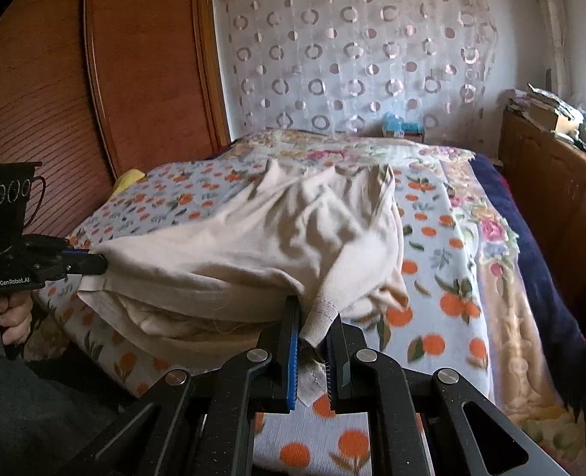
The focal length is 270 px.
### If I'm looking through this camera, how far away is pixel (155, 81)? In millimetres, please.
932 millimetres or so.

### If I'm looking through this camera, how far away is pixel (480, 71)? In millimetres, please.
1307 millimetres or so.

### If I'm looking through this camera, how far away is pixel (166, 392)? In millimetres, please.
63 millimetres or so.

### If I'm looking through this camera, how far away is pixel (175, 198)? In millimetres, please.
462 millimetres or so.

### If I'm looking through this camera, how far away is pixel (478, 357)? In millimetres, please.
163 millimetres or so.

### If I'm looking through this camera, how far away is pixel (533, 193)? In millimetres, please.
1089 millimetres or so.

